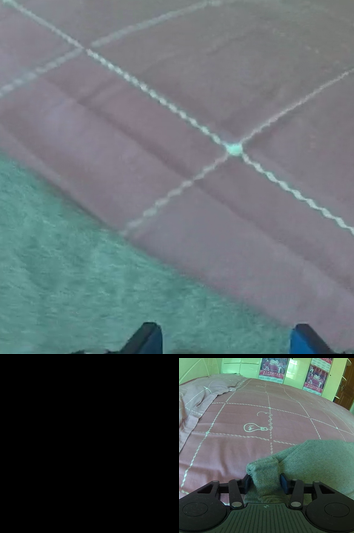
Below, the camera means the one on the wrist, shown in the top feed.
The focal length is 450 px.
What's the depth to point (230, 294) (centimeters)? 19.4 centimeters.
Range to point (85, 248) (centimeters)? I'd estimate 19.4 centimeters.
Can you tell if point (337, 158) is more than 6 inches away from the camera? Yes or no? Yes
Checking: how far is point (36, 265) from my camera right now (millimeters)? 184 millimeters.
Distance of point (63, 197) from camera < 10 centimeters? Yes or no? No
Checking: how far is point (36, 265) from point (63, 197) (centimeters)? About 5.4 centimeters.
